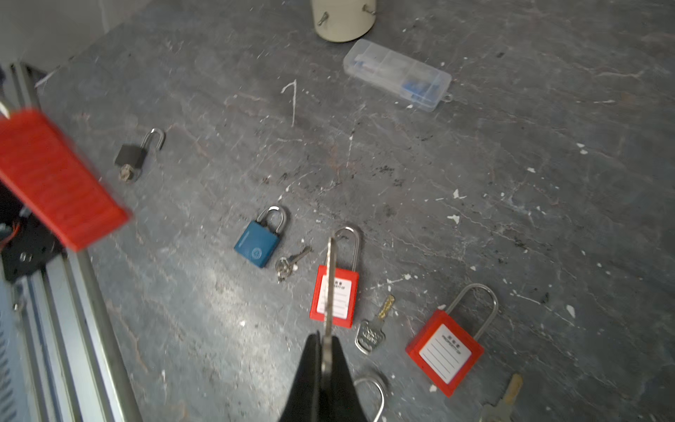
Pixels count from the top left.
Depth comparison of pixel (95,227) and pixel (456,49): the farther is pixel (456,49).
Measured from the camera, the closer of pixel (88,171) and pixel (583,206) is pixel (88,171).
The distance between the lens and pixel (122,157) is 317 mm.
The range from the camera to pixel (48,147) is 84 mm.
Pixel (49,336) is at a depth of 269 mm.
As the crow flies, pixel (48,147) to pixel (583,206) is 367 mm.
